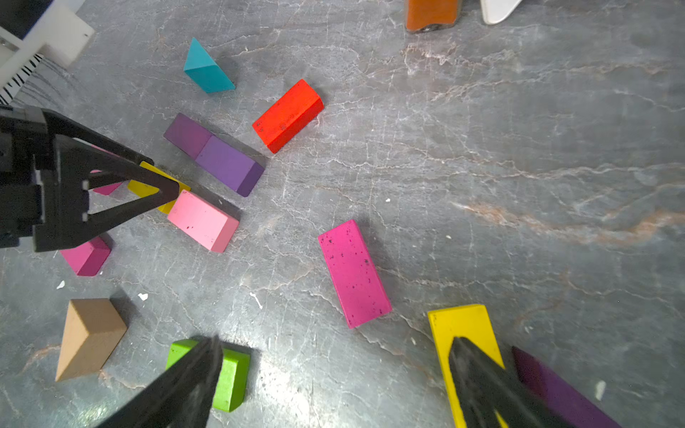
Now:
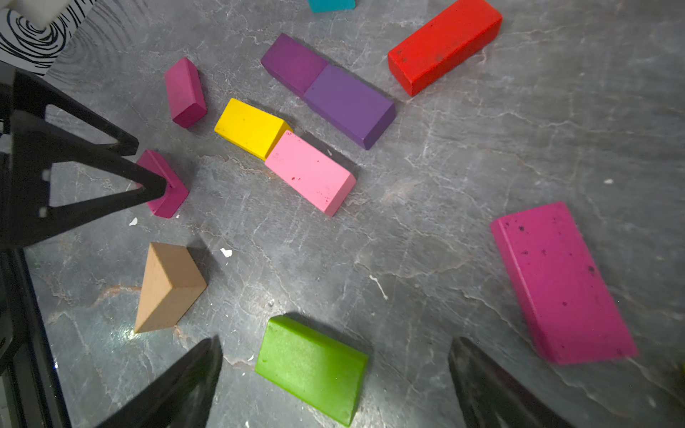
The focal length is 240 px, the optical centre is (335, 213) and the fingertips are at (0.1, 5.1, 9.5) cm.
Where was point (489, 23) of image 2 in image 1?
[313, 100]
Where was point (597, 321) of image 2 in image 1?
[370, 295]
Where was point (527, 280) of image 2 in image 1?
[334, 275]
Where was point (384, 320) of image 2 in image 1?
[260, 324]
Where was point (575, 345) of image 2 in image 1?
[359, 313]
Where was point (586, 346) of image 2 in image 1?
[364, 312]
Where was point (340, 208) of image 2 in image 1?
[228, 244]
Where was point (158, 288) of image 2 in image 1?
[76, 337]
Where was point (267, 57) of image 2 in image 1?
[168, 132]
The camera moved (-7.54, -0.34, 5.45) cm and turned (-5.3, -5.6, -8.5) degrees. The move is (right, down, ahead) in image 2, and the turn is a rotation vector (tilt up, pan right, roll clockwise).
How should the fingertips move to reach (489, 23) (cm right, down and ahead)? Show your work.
Match in image 1: (313, 100)
Lens distortion: small
With the camera's turn undone = (313, 100) rotated by (5.3, 5.6, 8.5) degrees = (355, 71)
Disparity in x = 355 - 489 = -134 px
Pixels from centre = 355 - 335 = 20 px
Depth = (focal length · move right - pixels from centre · move ahead) / disparity = (240 · (-7.54) - 20 · 5.45) / (-134) = (-1809.6 - 109) / (-134) = -1918.6 / (-134) = 14.3 cm
Right of the camera ≈ 9.2 cm
Down from the camera ≈ -10.6 cm
From the fingertips = (right, down, depth) - fingertips = (9.2, -10.6, 14.3) - (0.1, 5.1, 9.5) = (9.1, -15.7, 4.8) cm
Would the fingertips close on that exact spot? no
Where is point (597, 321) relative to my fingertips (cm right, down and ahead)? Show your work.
Match in image 1: (370, 295)
Lens distortion: small
With the camera's turn undone = (370, 295) rotated by (5.3, 5.6, 8.5) degrees = (382, 278)
Disparity in x = 382 - 597 = -215 px
Pixels from centre = 382 - 335 = 47 px
Depth = (focal length · move right - pixels from centre · move ahead) / disparity = (240 · (-7.54) - 47 · 5.45) / (-215) = (-1809.6 - 256.15) / (-215) = -2065.75 / (-215) = 9.6 cm
Right of the camera ≈ 10.6 cm
Down from the camera ≈ 4.1 cm
From the fingertips = (right, down, depth) - fingertips = (10.6, 4.1, 9.6) - (0.1, 5.1, 9.5) = (10.5, -1.0, 0.1) cm
Would the fingertips close on that exact spot? no
